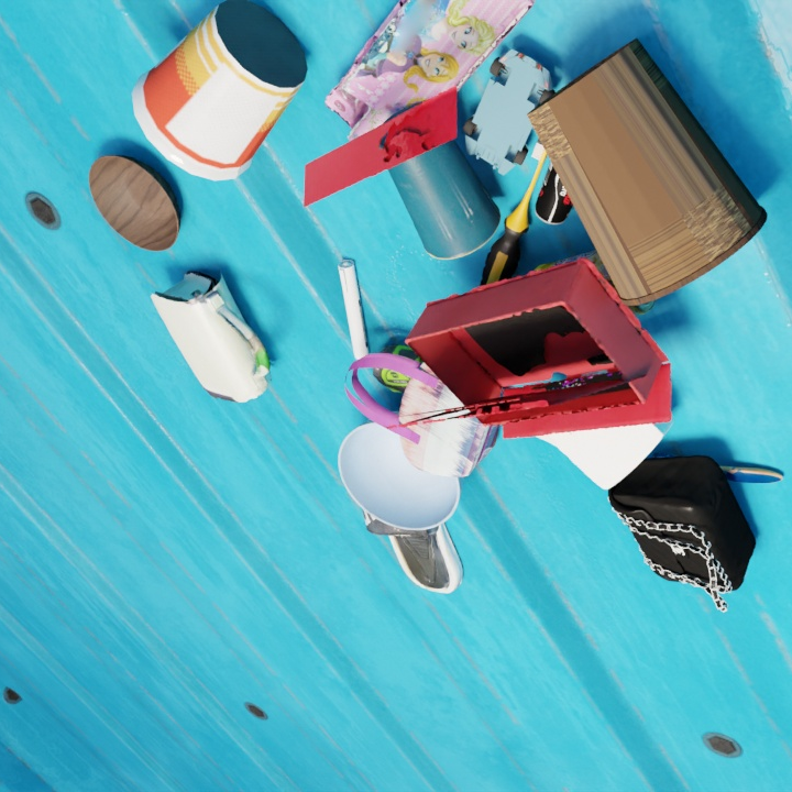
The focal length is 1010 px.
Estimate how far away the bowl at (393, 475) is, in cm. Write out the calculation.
Endpoints: (340, 444), (447, 520)
True span ~ 15.3 cm
Span in pixels = sqrt((447 - 340)**2 + (520 - 444)**2) = 131 px
Depth = focal length * true span / span in pixels = 1010 * 15.3 / 131 = 118.0 cm
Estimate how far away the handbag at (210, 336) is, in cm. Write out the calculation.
Endpoints: (180, 280), (253, 399)
True span ~ 16.3 cm
Span in pixels = sqrt((253 - 180)**2 + (399 - 280)**2) = 140 px
Depth = focal length * true span / span in pixels = 1010 * 16.3 / 140 = 117.6 cm
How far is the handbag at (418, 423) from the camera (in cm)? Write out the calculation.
Endpoints: (355, 361), (478, 464)
True span ~ 17.2 cm
Span in pixels = sqrt((478 - 355)**2 + (464 - 361)**2) = 160 px
Depth = focal length * true span / span in pixels = 1010 * 17.2 / 160 = 108.6 cm
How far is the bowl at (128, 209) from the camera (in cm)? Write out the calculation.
Endpoints: (95, 160), (175, 241)
True span ~ 12.8 cm
Span in pixels = sqrt((175 - 95)**2 + (241 - 160)**2) = 114 px
Depth = focal length * true span / span in pixels = 1010 * 12.8 / 114 = 113.4 cm
